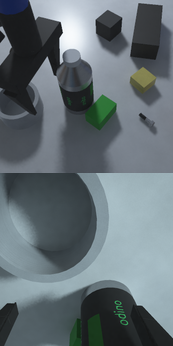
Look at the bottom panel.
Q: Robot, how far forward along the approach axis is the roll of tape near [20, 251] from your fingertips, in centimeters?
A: 3.9 cm
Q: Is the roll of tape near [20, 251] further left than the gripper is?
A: yes
